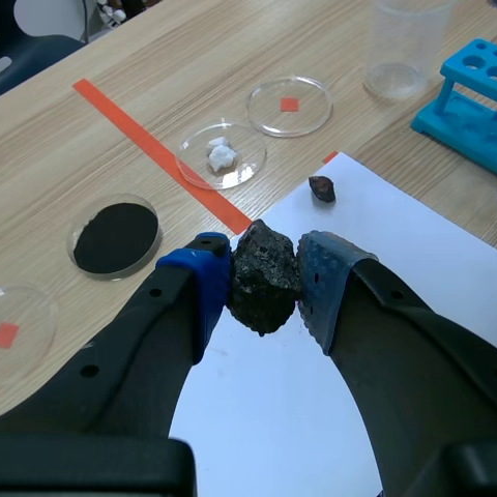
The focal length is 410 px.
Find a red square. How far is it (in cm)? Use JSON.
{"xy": [3, 339], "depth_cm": 34.3}
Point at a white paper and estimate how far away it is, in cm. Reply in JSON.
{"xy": [270, 424], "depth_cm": 28.2}
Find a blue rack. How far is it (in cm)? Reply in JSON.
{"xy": [472, 128], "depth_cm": 37.6}
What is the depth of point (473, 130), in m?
0.374
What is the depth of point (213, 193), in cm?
39.4
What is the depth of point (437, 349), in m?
0.080
